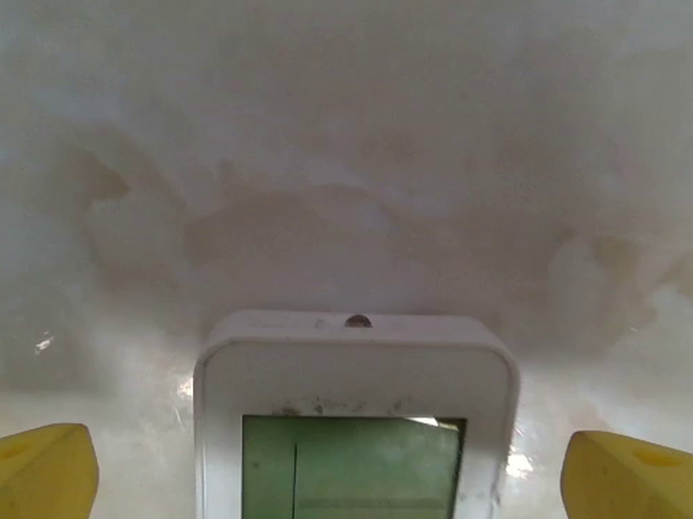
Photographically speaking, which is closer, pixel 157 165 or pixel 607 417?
pixel 157 165

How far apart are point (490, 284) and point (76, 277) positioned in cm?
7.7

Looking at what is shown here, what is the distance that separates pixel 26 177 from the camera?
0.093 meters

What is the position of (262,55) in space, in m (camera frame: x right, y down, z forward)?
(-0.014, -0.034, 0.091)

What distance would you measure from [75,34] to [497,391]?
9.2cm

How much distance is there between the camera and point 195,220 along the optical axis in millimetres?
98

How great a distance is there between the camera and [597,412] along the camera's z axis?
11.6 centimetres

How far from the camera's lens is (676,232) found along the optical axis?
0.106 metres

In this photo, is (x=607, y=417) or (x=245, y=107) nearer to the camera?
(x=245, y=107)

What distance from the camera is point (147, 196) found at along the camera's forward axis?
9.6 centimetres

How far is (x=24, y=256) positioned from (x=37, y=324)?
0.013 m

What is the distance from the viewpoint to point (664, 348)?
0.113 meters

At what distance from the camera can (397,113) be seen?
0.096 meters

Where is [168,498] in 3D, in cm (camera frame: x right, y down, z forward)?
(-3.7, 4.9, 11.2)

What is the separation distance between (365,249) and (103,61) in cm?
5.5

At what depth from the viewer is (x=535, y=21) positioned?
3.69 inches

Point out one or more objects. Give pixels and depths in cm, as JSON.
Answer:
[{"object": "remote", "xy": [355, 376], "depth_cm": 9.2}]
